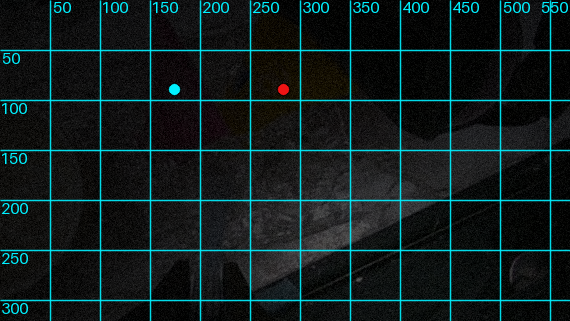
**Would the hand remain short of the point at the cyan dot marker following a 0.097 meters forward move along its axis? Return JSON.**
{"estimate": false}

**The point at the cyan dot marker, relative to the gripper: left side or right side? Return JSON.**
{"estimate": "left"}

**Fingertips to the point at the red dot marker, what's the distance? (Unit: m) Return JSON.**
{"estimate_m": 0.086}

